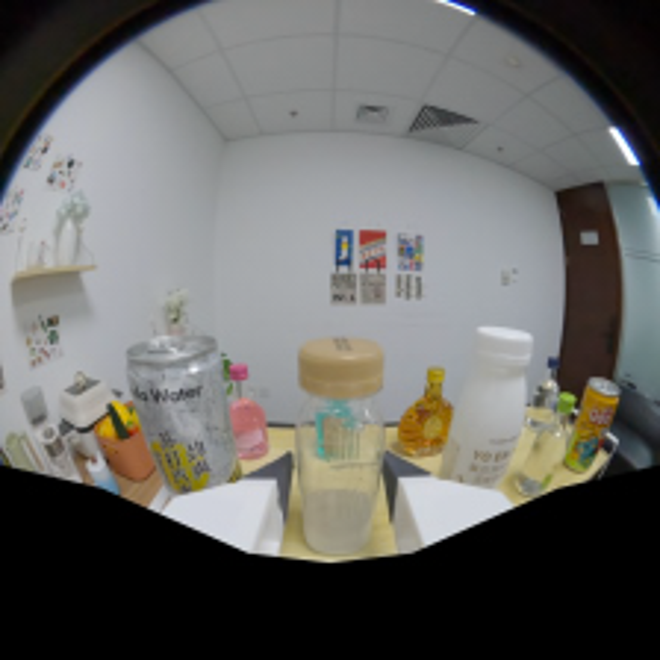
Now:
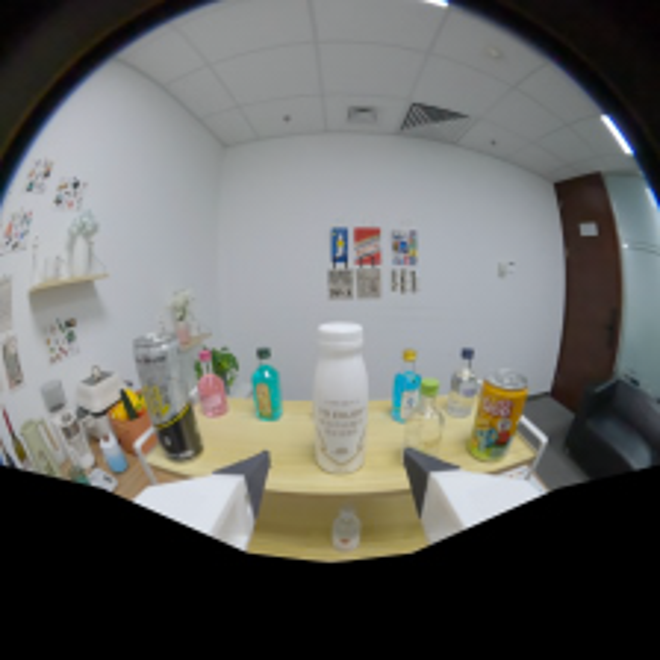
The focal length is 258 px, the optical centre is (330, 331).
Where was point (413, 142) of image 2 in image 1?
[421, 146]
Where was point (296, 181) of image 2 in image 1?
[299, 179]
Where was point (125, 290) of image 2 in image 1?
[115, 286]
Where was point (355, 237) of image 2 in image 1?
[360, 239]
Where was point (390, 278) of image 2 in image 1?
[395, 284]
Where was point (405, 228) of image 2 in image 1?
[411, 232]
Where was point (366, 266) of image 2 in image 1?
[372, 270]
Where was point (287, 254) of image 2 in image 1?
[288, 256]
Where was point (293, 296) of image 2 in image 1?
[293, 299]
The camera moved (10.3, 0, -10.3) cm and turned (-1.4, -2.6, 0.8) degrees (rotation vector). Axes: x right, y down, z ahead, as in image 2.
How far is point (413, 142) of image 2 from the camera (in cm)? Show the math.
Match in image 1: (421, 146)
Lens distortion: too large to triangulate
Depth ~ 171.8 cm
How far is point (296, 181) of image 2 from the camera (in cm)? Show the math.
Match in image 1: (299, 179)
Lens distortion: too large to triangulate
Depth ~ 183.5 cm
